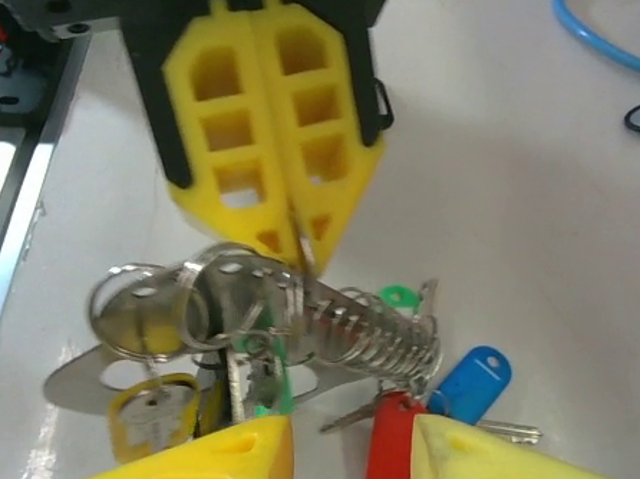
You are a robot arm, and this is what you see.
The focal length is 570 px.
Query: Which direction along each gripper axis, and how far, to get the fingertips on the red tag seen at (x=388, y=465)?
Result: 1.3 centimetres to the right, then 9.4 centimetres down, then 7.9 centimetres forward
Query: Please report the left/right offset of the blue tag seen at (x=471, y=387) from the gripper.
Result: 5.0 centimetres to the right
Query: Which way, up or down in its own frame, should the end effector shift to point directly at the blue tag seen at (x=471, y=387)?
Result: down
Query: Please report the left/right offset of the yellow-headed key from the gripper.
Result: 4.9 centimetres to the left
